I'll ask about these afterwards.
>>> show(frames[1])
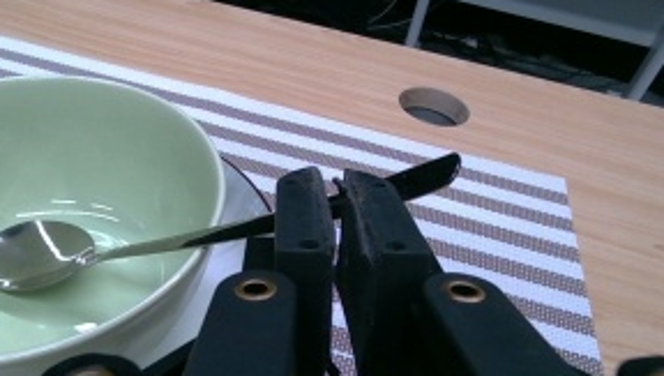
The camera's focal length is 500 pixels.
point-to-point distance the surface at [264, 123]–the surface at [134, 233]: 13.6 centimeters.
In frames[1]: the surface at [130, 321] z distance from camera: 9.6 centimeters.
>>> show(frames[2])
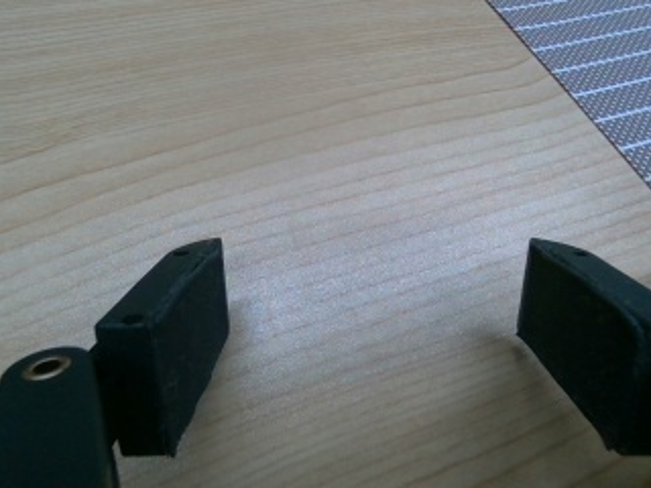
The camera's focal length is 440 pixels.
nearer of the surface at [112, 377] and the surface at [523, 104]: The surface at [112, 377].
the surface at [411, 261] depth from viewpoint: 11.7 centimeters.
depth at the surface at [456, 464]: 9.3 centimeters.
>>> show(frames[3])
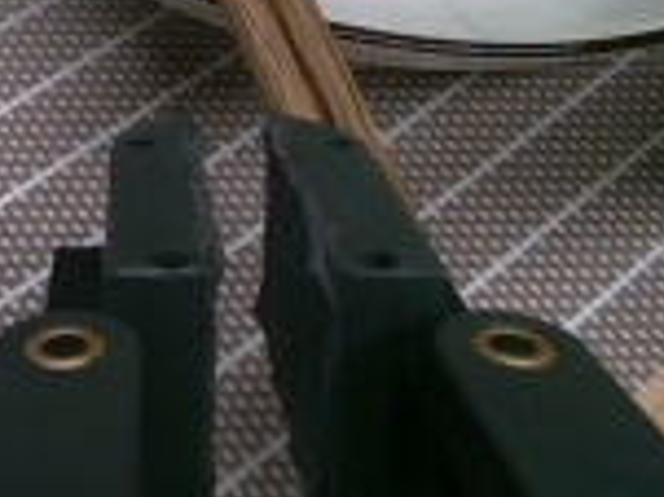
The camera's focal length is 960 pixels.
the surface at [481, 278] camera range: 14.9 centimeters.
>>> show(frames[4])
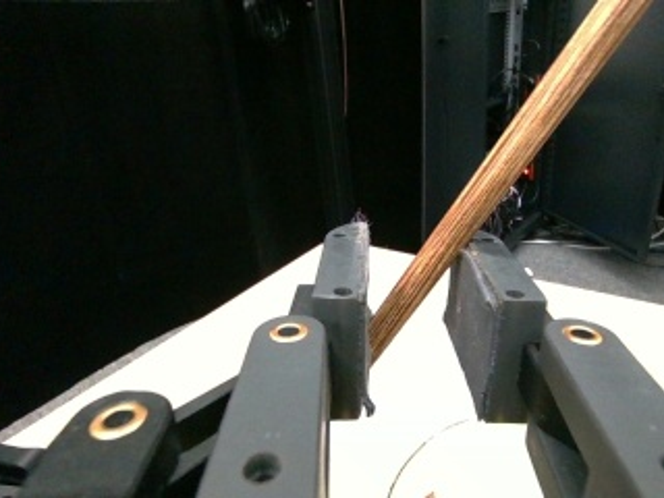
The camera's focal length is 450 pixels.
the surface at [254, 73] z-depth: 126.4 centimeters.
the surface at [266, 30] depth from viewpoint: 126.6 centimeters.
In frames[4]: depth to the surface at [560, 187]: 180.2 centimeters.
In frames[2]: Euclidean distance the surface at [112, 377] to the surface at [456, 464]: 7.1 centimeters.
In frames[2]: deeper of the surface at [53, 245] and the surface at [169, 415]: The surface at [53, 245].
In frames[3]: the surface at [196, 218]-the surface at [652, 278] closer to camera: The surface at [196, 218].
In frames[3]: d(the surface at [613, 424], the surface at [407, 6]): 9.5 centimeters.
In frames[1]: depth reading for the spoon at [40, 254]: 17.4 centimeters.
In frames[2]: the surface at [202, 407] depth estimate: 9.7 centimeters.
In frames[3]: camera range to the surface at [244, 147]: 14.8 centimeters.
